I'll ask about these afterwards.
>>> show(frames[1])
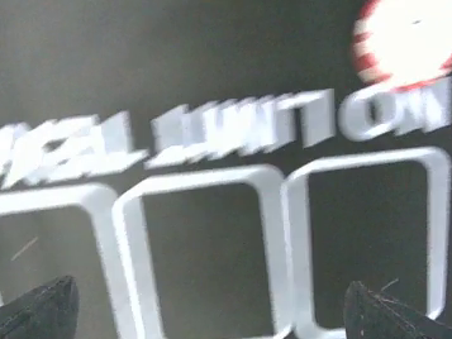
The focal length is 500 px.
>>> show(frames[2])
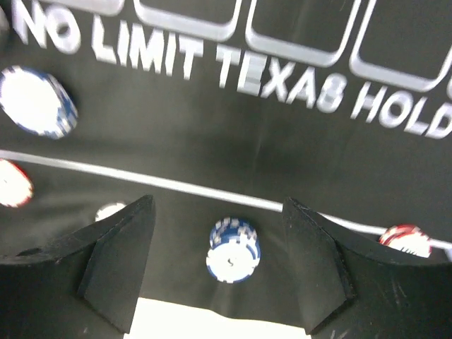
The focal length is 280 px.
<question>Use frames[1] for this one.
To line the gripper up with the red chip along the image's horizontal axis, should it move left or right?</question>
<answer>right</answer>
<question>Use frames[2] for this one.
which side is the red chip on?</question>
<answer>left</answer>
